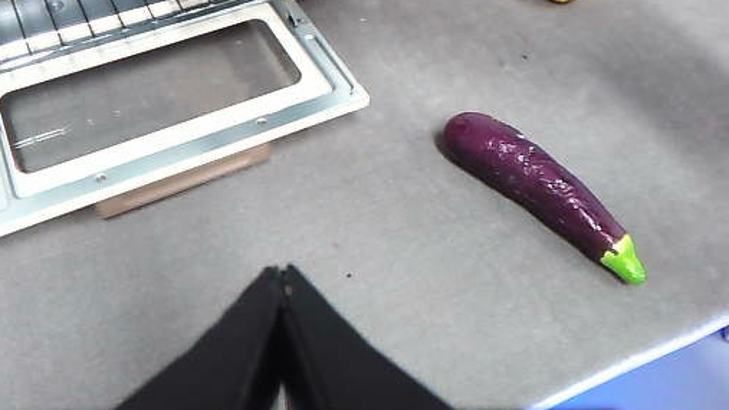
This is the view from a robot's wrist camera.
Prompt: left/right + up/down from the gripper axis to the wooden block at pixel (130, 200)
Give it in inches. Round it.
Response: left: 4 and down: 5

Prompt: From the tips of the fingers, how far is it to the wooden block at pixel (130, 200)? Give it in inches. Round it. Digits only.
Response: 15

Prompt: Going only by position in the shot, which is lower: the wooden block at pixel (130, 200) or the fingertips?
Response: the fingertips

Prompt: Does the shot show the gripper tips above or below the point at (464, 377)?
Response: above

